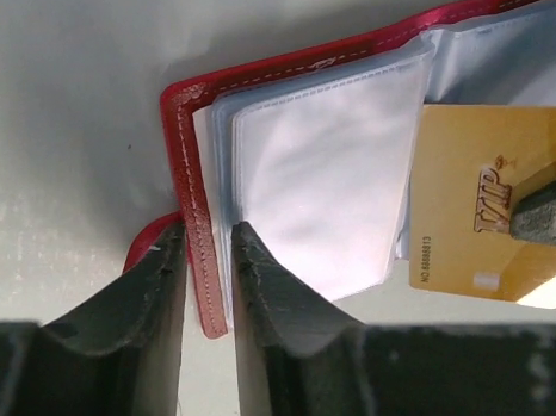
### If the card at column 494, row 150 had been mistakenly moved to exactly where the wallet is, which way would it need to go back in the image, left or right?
right

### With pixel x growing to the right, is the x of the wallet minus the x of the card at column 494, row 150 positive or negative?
negative

